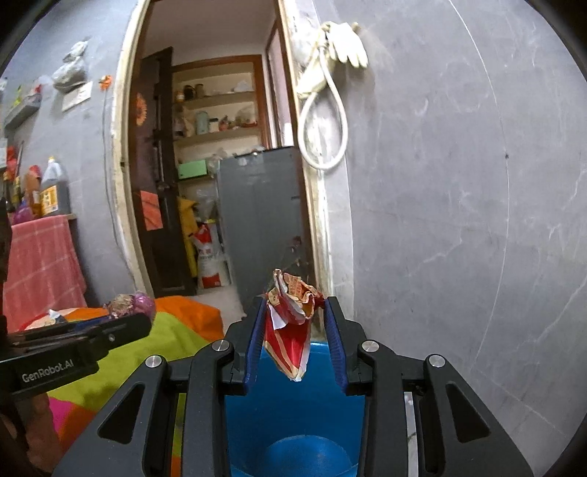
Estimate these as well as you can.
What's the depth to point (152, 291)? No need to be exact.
0.75m
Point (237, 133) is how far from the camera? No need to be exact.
1.84m
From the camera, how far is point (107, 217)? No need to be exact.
0.60m
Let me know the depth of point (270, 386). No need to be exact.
0.35m
